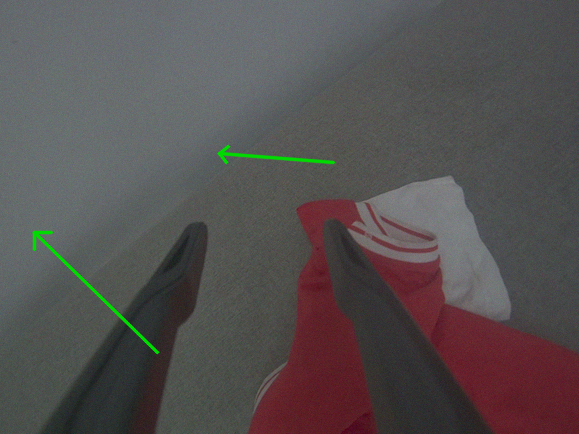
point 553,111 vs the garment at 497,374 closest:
the garment at 497,374
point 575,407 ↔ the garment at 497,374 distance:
1.6 in
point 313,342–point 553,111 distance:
13.0 in
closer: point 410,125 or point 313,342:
point 313,342
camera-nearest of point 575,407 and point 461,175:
point 575,407
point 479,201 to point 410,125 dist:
4.3 in
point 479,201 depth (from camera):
10.6 in
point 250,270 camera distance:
11.2 in
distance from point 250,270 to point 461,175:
8.7 in
